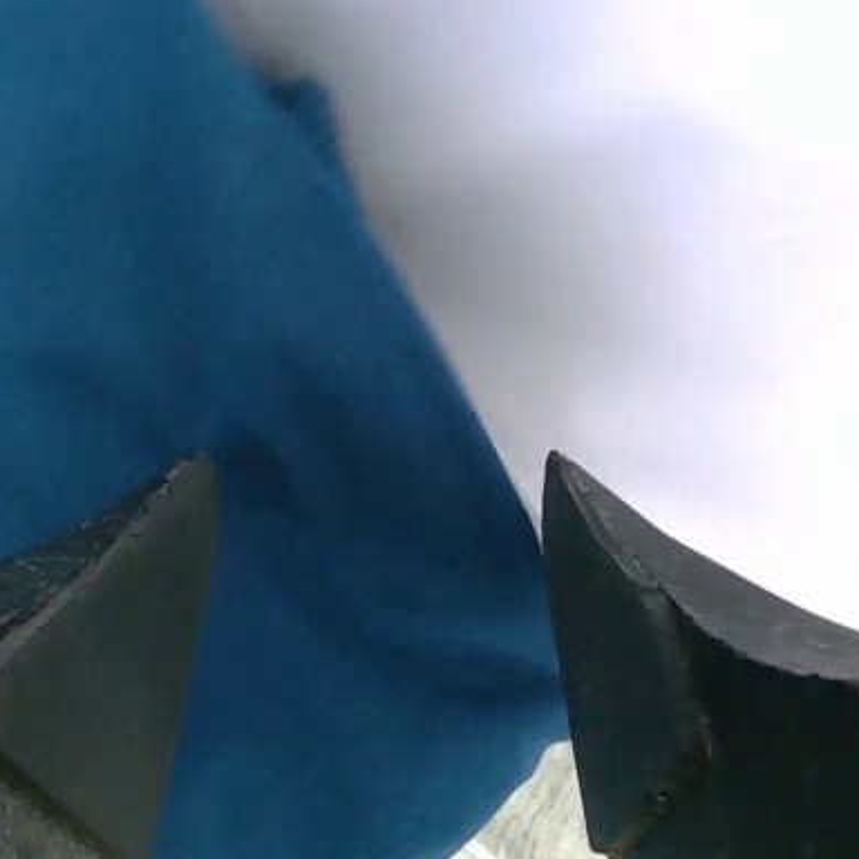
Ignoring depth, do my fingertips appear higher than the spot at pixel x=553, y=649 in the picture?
yes
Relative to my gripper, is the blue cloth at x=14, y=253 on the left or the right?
left
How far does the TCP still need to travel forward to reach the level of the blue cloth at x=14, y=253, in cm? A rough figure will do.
3
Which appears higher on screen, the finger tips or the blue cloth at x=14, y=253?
the blue cloth at x=14, y=253
